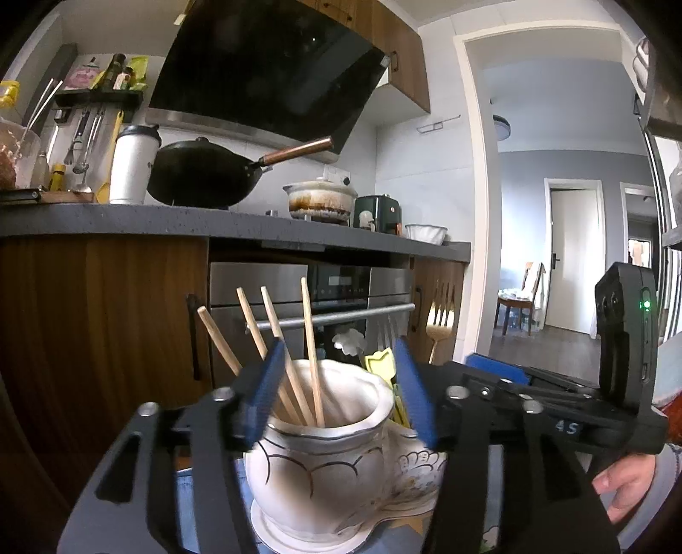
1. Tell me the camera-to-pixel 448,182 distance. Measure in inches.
44.1 inches
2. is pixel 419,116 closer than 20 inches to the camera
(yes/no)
No
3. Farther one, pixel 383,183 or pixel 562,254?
Pixel 562,254
